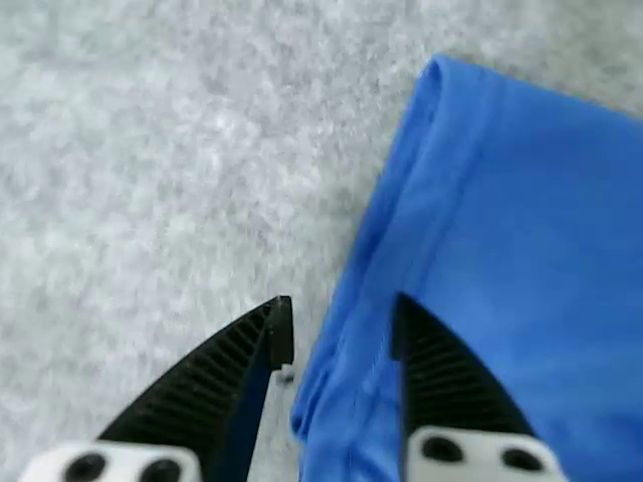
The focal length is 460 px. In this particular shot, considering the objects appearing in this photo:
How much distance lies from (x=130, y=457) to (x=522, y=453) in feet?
0.208

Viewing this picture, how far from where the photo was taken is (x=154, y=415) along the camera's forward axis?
0.085m

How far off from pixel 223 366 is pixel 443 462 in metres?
0.049

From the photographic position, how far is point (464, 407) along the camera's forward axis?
87 mm

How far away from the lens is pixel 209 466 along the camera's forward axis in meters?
0.075

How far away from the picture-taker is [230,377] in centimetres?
9.5

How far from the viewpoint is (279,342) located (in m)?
0.117

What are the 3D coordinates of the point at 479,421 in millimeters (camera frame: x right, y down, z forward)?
(31, 34, 83)

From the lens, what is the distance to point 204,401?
0.089 m

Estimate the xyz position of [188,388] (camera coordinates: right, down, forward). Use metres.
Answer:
(-0.024, 0.030, 0.092)

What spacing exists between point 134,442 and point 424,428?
5.0cm

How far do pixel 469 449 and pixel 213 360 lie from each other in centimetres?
5.4

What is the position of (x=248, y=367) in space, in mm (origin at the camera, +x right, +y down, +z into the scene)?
(-13, 28, 99)

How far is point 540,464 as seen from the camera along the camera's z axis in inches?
2.89

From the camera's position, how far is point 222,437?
0.080 metres

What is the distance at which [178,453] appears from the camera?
0.073 m
